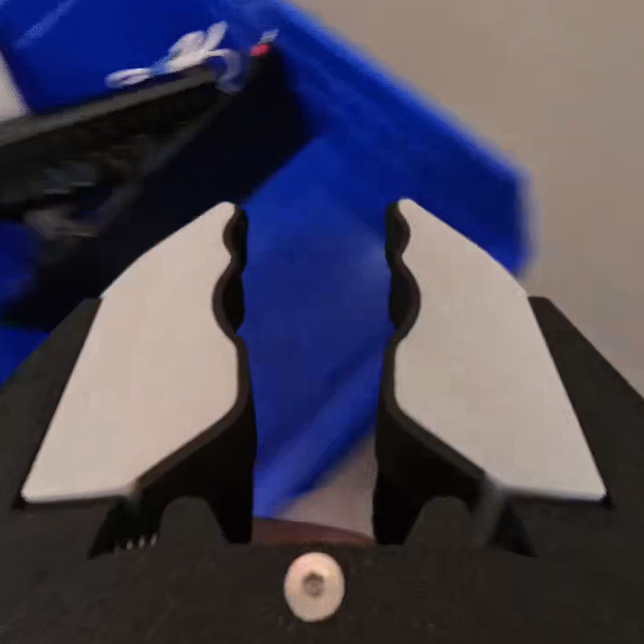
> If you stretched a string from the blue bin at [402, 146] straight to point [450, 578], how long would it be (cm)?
19.3 cm
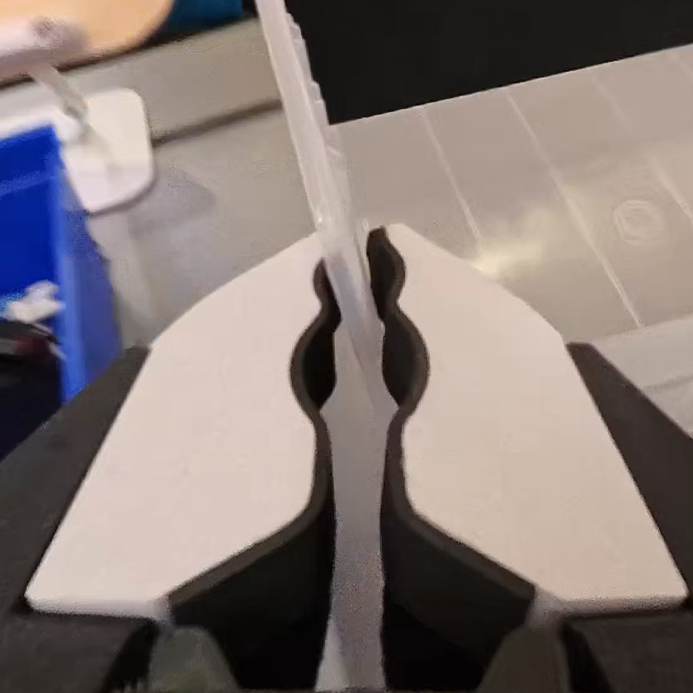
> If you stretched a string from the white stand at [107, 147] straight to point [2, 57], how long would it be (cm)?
16.0 cm
